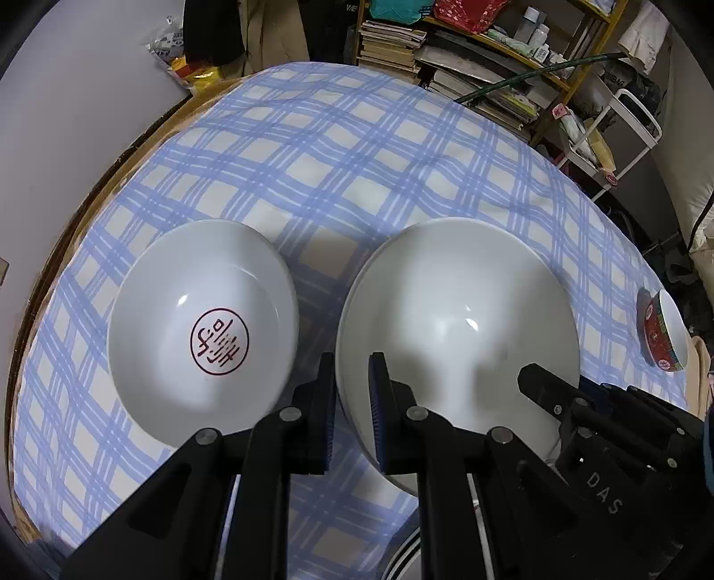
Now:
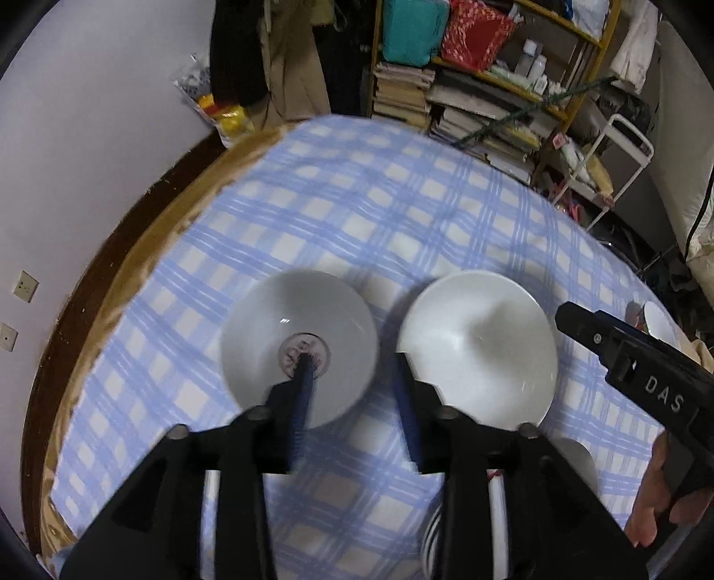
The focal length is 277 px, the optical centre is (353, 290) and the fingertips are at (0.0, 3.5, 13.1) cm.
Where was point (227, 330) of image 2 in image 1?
[117, 303]
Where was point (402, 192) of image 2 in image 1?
[371, 133]
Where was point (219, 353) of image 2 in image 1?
[109, 331]
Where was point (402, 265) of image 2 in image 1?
[362, 218]
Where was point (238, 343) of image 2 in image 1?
[131, 320]
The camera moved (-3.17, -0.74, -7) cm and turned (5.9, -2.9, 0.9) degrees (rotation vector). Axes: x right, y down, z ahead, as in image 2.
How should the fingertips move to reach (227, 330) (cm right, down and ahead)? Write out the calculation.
Same point in image 1: (117, 303)
Lens distortion: too large to triangulate
Estimated depth ~ 18.8 cm
Right of the camera ~ -9.3 cm
Down from the camera ~ 3.0 cm
Offset = (right, down, depth) - fingertips = (-9.3, 3.0, 18.8) - (0.0, 3.5, 13.1) = (-9.3, -0.5, 5.7) cm
If I closed now, would that point be between the fingertips? no
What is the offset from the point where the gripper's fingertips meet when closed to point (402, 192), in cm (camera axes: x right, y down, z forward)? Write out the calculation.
Same point in image 1: (371, 133)
Lens distortion: too large to triangulate
Estimated depth ~ 31.2 cm
Right of the camera ~ 5.9 cm
Down from the camera ~ -11.6 cm
Offset = (right, down, depth) - fingertips = (5.9, -11.6, 31.2) - (0.0, 3.5, 13.1) = (5.9, -15.1, 18.1) cm
If I closed now, would that point be between the fingertips? no
